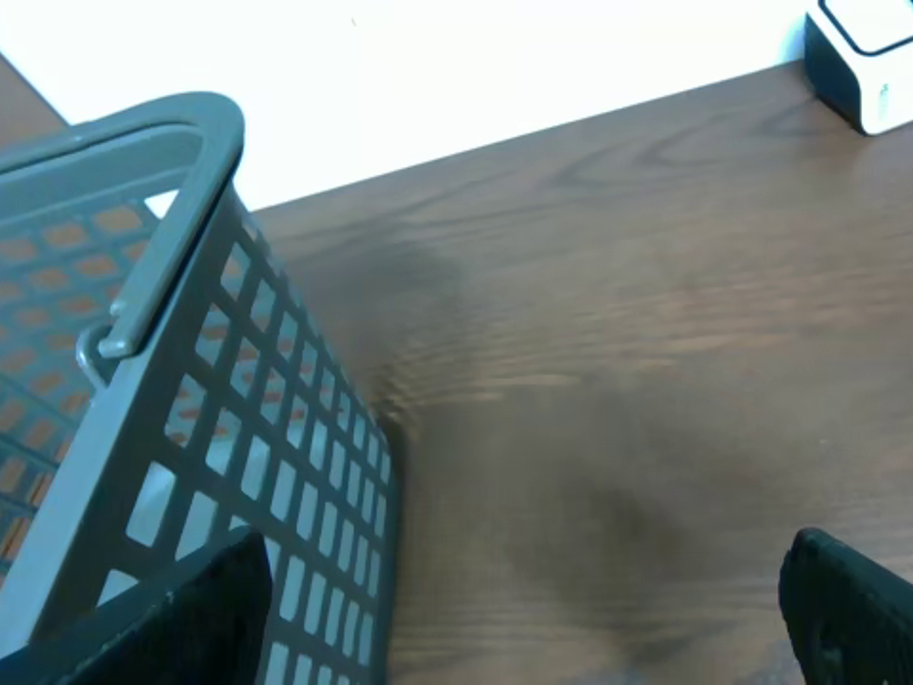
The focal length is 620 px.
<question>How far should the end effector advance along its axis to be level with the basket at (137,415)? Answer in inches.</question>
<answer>roughly 3 inches</answer>
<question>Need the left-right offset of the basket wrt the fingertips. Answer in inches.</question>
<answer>left 4 inches</answer>
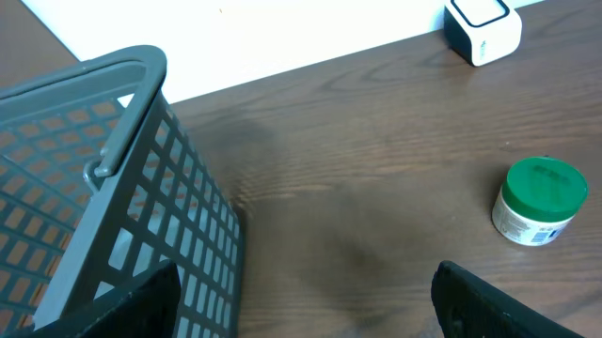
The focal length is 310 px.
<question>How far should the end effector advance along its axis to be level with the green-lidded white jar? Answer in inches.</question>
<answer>roughly 7 inches</answer>
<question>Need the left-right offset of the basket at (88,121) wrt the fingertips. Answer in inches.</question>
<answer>left 10 inches</answer>
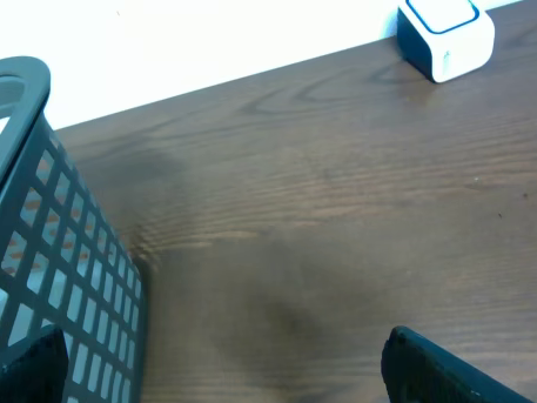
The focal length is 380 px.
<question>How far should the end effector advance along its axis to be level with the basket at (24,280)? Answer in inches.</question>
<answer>roughly 4 inches</answer>
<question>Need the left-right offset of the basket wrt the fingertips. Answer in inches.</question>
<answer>left 5 inches</answer>
